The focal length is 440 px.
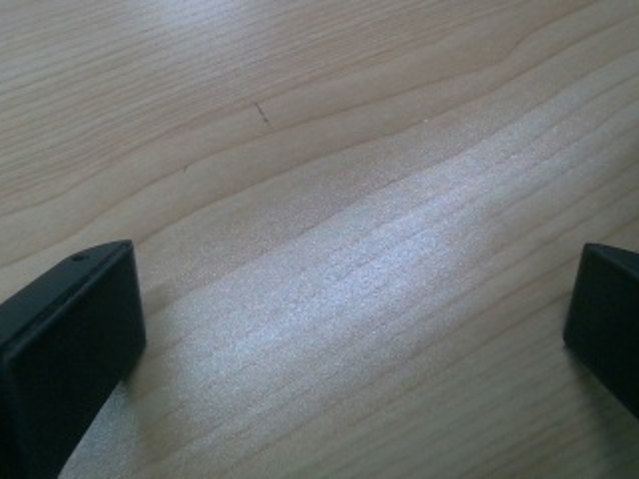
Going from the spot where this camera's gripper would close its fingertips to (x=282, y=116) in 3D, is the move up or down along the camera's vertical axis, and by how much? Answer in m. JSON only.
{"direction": "up", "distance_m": 0.044}

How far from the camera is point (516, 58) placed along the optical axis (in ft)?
0.448

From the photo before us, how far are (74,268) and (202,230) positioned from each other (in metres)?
0.041

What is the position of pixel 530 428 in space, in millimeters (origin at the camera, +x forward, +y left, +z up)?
(95, -46, -41)

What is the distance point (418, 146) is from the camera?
0.124 meters

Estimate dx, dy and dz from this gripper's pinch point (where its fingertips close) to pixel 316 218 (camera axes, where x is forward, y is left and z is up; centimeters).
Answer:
(0.1, 0.9, 1.3)

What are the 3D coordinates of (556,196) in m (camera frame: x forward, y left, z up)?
(0.117, -0.064, 0.012)

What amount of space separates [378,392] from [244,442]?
3.1cm

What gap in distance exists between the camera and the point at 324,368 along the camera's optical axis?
100 millimetres

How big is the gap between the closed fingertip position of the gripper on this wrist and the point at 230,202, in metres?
0.037

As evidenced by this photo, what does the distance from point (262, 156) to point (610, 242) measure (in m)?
0.095

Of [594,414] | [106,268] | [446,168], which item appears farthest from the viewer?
[446,168]

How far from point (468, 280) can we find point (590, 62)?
0.086 metres

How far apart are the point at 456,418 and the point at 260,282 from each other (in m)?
0.055

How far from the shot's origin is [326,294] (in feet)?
0.350

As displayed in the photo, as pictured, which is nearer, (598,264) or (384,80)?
(598,264)

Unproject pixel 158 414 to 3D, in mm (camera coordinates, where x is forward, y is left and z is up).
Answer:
(96, 36, -39)

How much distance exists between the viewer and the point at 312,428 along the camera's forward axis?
9.5cm

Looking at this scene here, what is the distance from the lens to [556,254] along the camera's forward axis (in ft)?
0.364

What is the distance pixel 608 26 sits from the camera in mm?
142

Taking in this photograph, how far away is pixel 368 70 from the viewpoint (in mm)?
134

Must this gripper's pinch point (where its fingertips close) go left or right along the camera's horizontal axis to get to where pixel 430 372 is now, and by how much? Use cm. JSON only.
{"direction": "right", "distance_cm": 1.7}

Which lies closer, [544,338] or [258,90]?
[544,338]

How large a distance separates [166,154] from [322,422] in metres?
0.083

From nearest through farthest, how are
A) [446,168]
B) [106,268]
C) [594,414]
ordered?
[106,268] → [594,414] → [446,168]

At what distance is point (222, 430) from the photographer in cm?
9.5

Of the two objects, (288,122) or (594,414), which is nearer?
(594,414)
